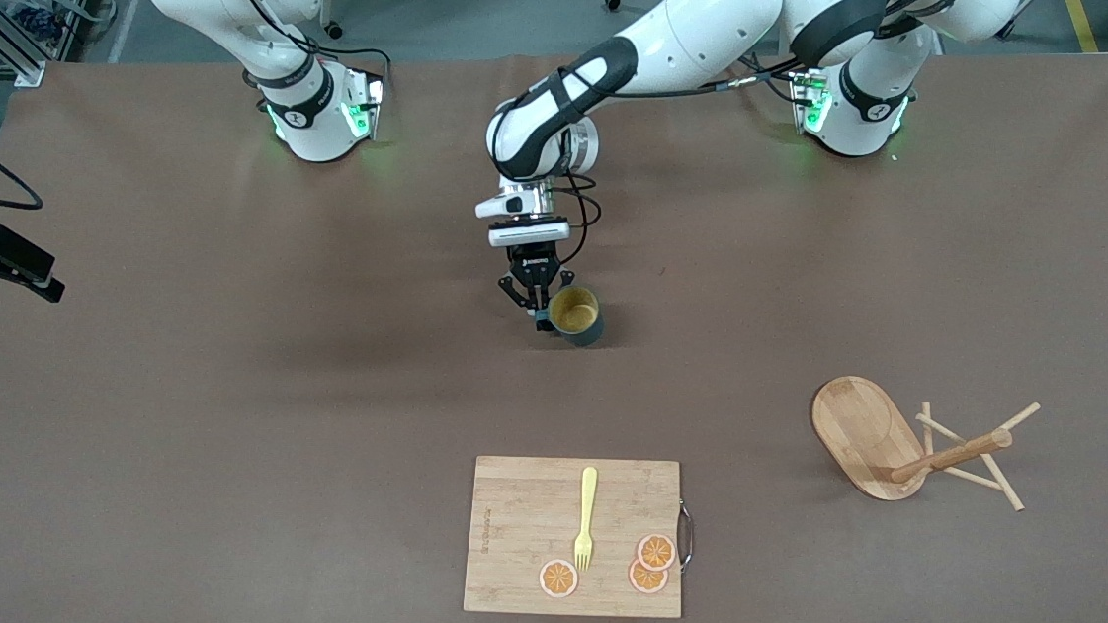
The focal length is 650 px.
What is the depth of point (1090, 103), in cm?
131.6
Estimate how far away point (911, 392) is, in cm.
110.1
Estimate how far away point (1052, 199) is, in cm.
123.8
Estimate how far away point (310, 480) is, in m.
1.070
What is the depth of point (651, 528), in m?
1.015
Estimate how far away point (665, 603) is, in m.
0.976
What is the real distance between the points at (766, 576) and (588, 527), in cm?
28.3
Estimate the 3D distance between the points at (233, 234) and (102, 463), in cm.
45.6
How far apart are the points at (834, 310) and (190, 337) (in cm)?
115.1
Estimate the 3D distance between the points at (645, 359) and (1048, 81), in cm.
104.0
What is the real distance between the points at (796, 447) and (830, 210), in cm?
46.9
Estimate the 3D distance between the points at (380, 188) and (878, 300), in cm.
95.7
